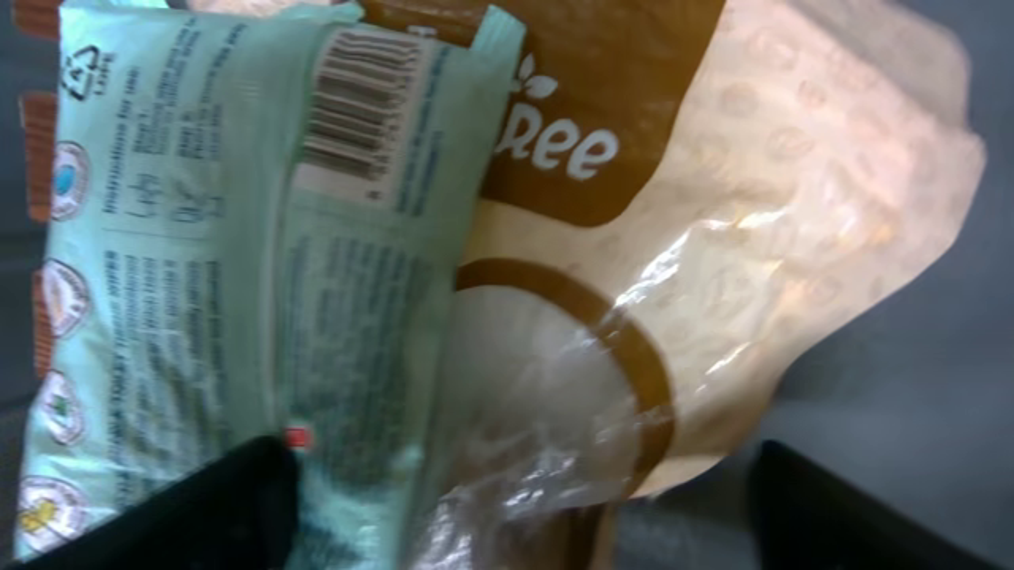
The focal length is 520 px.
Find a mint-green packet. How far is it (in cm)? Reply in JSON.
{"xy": [276, 141], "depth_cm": 7.7}
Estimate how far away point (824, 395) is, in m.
0.107
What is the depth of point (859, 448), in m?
0.108
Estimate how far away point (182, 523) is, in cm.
6.9
